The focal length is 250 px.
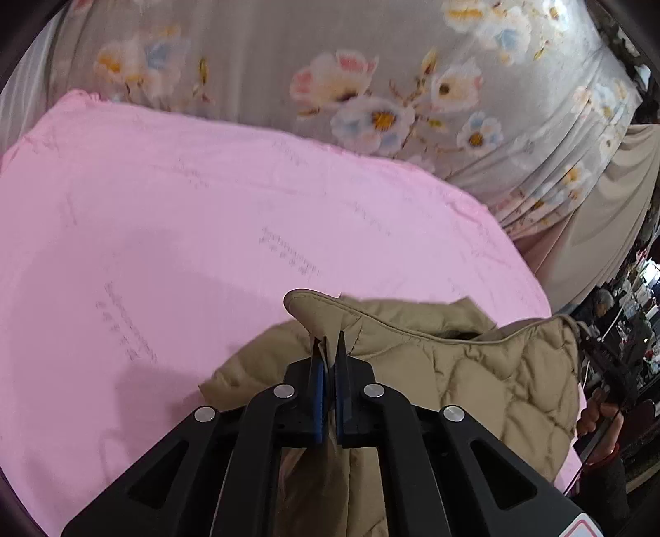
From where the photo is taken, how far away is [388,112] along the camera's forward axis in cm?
55.3

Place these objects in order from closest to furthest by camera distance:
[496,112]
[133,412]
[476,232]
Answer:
1. [133,412]
2. [496,112]
3. [476,232]

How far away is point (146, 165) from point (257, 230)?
0.803 ft

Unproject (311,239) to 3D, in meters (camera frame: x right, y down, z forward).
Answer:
(-0.030, -0.056, 0.379)

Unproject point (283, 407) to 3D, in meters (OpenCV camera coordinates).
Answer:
(-0.015, 0.040, 0.071)

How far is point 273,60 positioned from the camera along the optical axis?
0.399 meters

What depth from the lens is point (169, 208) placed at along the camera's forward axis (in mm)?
298

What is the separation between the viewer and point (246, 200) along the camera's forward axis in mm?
377

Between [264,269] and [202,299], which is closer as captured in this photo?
[202,299]

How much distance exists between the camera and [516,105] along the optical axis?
0.482 metres

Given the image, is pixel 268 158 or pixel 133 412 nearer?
pixel 133 412

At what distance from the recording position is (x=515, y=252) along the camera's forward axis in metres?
0.766

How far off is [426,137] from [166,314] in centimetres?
74.6

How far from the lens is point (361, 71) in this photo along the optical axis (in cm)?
44.7

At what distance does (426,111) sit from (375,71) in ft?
0.612

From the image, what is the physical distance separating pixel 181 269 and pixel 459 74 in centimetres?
73.3

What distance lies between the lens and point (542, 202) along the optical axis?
70.1 centimetres
